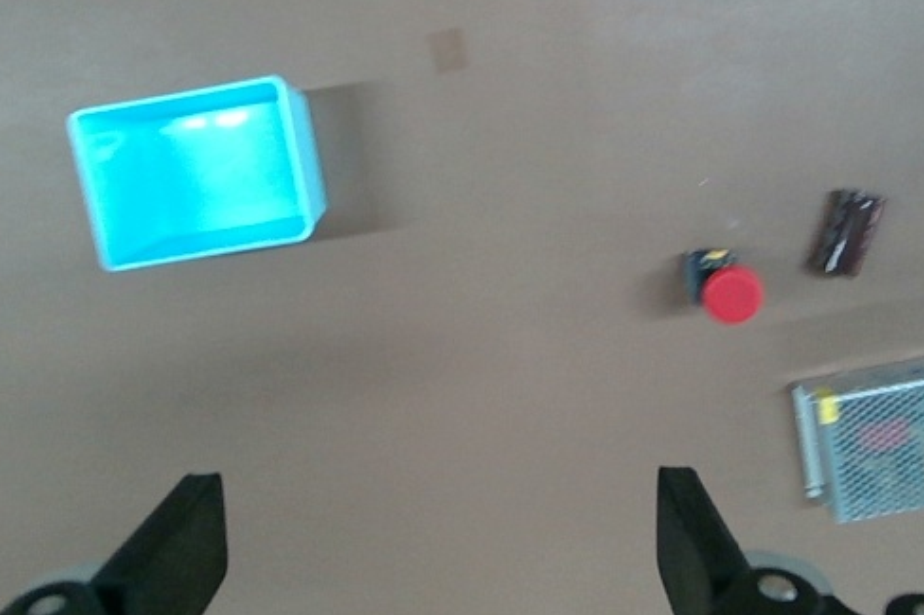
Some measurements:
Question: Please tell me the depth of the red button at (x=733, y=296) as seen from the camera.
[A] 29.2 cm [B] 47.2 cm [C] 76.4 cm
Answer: B

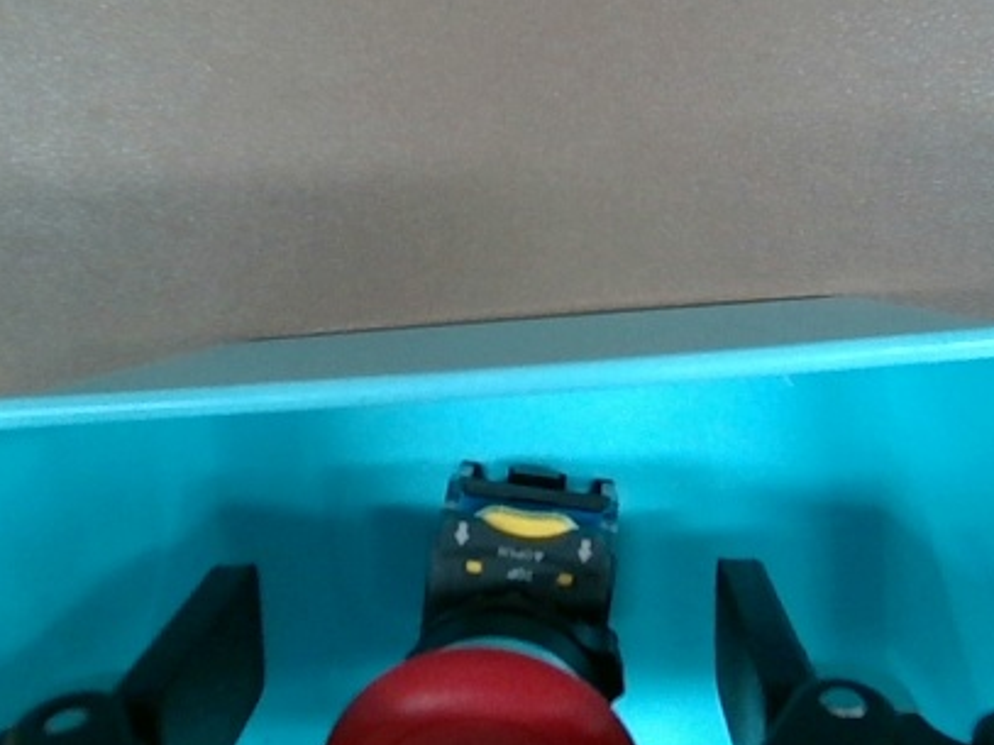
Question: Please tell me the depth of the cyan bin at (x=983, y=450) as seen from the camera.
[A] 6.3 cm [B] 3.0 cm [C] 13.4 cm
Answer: C

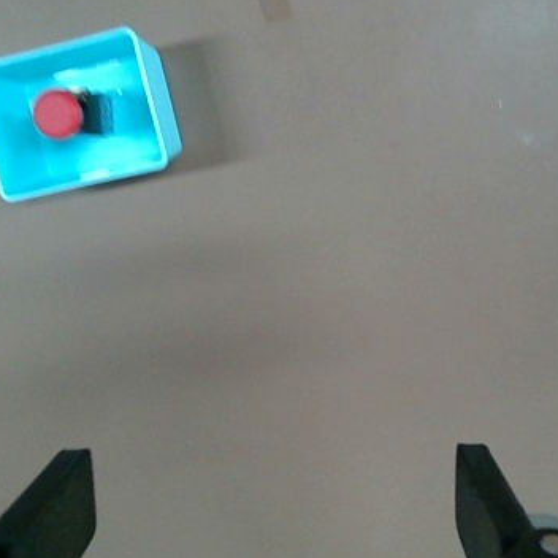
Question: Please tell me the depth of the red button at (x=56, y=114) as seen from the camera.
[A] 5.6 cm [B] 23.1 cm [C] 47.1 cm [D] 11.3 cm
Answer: C

